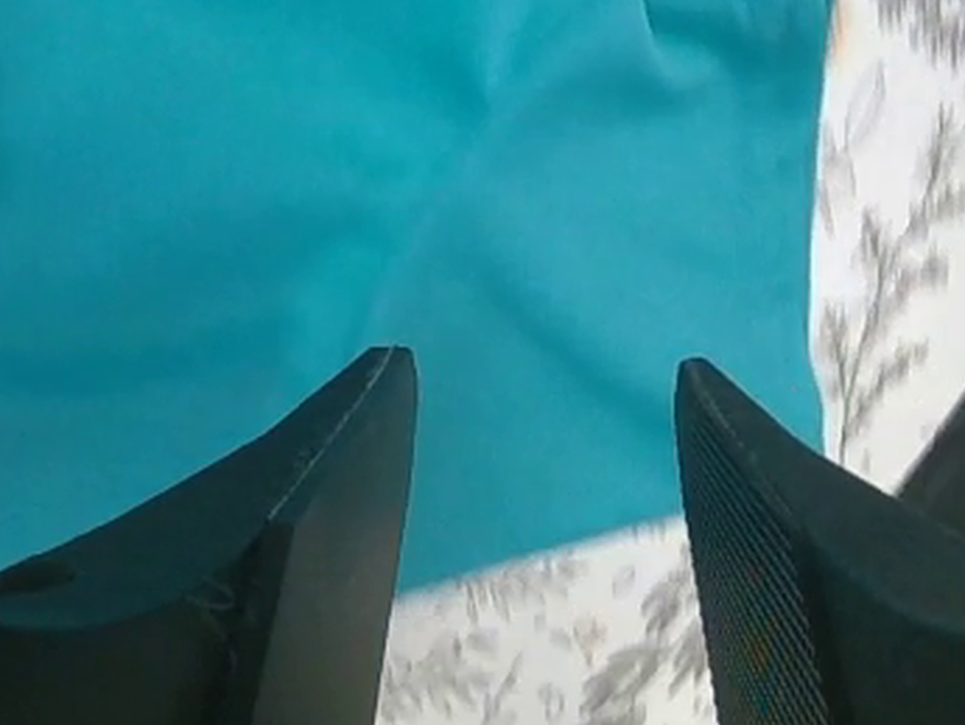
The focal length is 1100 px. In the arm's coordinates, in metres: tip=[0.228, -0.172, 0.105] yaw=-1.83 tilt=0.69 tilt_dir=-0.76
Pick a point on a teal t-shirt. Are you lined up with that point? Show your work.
Teal t-shirt: pixel (172, 23)
Going straight down, the gripper lands at: (383, 216)
Error right in the picture ≈ -0.039 m
Error up in the picture ≈ 0.041 m
Picture right, in the arm's axes = (cos(yaw), sin(yaw)) = (cos(-1.83), sin(-1.83)) = (-0.256, -0.967)
Picture up, in the arm's axes = (-sin(yaw), cos(yaw)) = (0.967, -0.256)
Move = error right × picture right + error up × picture up = -0.039 × (-0.256, -0.967) + 0.041 × (0.967, -0.256) = (0.050, 0.027) m
Goal = tip + move = (0.228, -0.172) + (0.050, 0.027) = (0.278, -0.145) m
Distance to move = √(0.050² + 0.027²) = 0.057 m
Lined up (within 0.02 m)? 0.057 ≥ 0.02, so no
